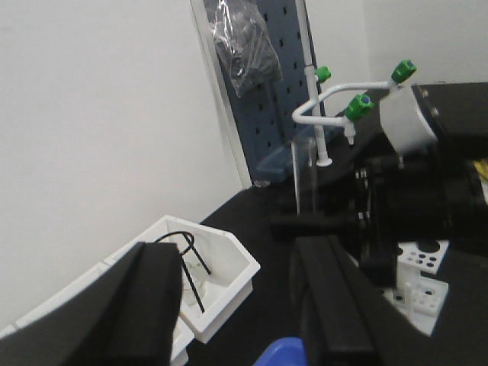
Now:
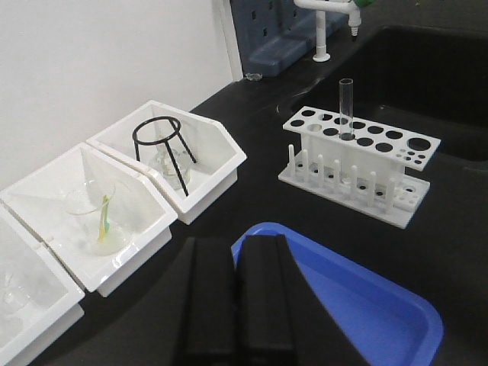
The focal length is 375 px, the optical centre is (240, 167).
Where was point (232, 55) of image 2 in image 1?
[240, 166]
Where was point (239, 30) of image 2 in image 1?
[244, 144]
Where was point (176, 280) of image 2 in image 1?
on the gripper
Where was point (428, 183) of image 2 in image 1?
[446, 284]
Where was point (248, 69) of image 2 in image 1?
[256, 177]
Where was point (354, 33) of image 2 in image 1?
[351, 142]
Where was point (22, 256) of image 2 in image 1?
out of view
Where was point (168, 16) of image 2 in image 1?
[180, 138]
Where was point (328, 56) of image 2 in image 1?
[330, 160]
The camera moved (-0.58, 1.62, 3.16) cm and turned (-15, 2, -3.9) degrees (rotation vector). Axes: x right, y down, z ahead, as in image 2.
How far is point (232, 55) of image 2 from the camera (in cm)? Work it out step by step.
In image 1: (240, 166)
Lens distortion: small
Without the rotation = (240, 166) rotated by (15, -2, 3.9) degrees = (230, 65)
Shift in y = 65 − 55 = 10 px
Pixels from centre = 65 − 167 = -102 px
Depth = (focal length × move down − pixels from centre × move ahead) ÷ shift = (375 × 1.62 − (-102) × 3.16) ÷ 10 = (607.5 − (-322.32)) ÷ 10 = 929.82 ÷ 10 = 93.0 cm
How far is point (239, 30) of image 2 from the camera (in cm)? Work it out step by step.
In image 1: (244, 144)
Lens distortion: small
Without the rotation = (244, 144) rotated by (15, -2, 3.9) degrees = (236, 41)
Shift in y = 41 − 30 = 11 px
Pixels from centre = 41 − 167 = -126 px
Depth = (focal length × move down − pixels from centre × move ahead) ÷ shift = (375 × 1.62 − (-126) × 3.16) ÷ 11 = (607.5 − (-398.16)) ÷ 11 = 1005.66 ÷ 11 = 91.4 cm
